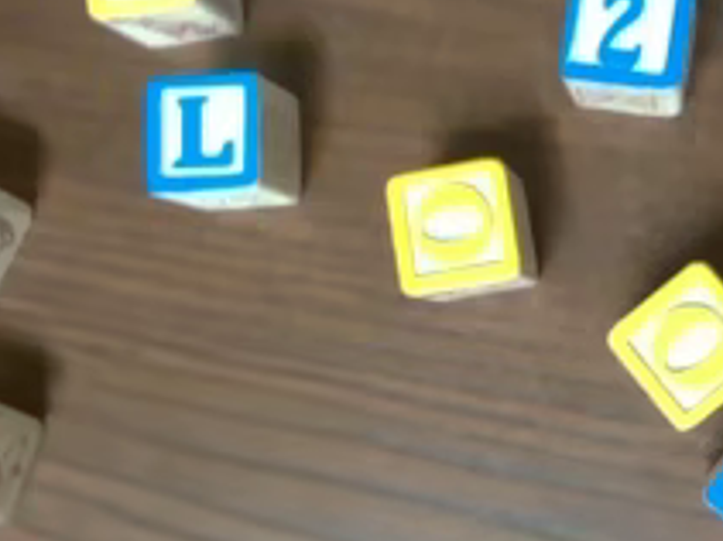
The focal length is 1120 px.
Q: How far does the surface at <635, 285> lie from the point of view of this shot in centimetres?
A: 28.6
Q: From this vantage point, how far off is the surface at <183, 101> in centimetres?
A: 29.7
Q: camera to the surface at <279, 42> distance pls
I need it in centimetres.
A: 32.3
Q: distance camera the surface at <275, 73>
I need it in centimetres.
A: 32.3
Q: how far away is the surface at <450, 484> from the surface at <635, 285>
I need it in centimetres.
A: 7.2
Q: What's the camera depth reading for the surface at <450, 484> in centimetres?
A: 29.7
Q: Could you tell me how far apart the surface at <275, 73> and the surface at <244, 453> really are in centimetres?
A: 10.6
